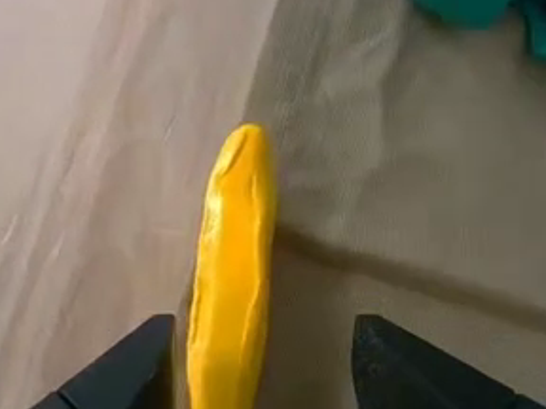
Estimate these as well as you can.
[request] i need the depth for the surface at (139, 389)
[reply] 7.3 centimetres
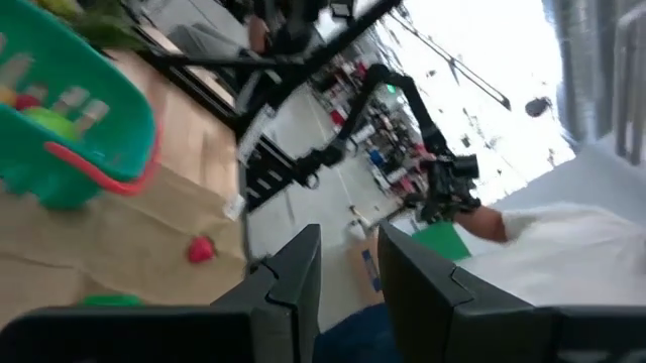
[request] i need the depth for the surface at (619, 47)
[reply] 240.6 centimetres
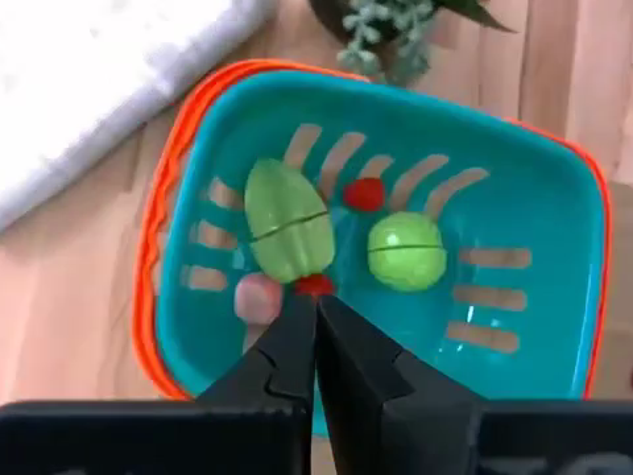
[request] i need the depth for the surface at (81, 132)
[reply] 23.8 centimetres
